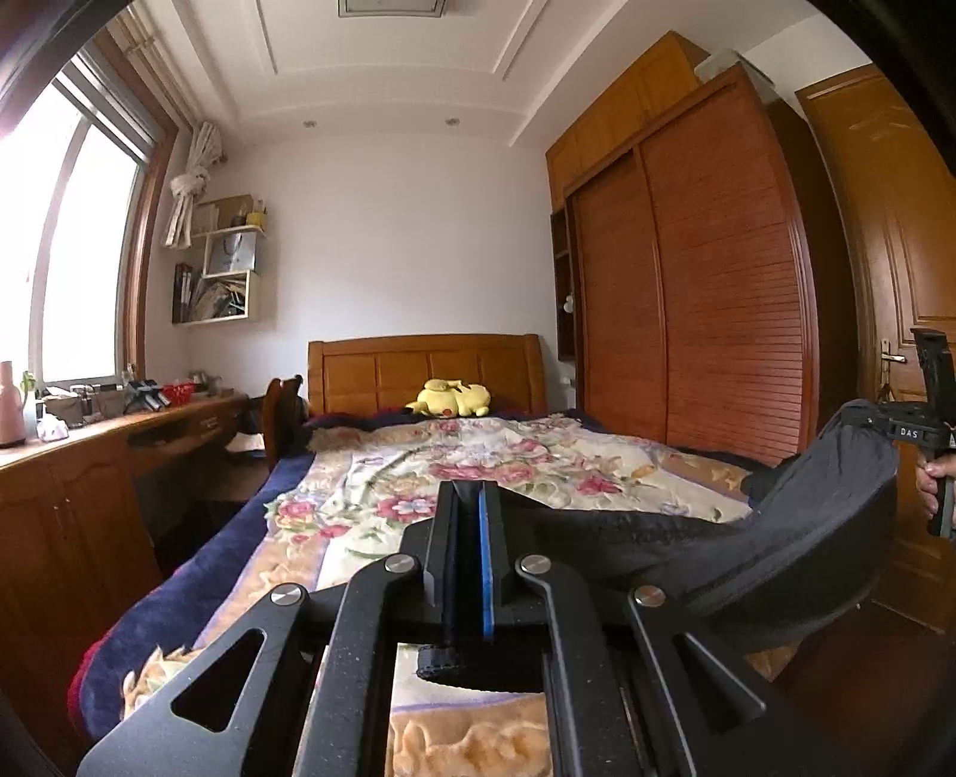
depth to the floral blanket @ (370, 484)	1.1 m.
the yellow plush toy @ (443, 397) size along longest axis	0.4 m.
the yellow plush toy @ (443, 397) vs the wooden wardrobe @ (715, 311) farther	The yellow plush toy.
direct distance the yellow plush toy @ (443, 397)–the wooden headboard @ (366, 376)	0.5 m.
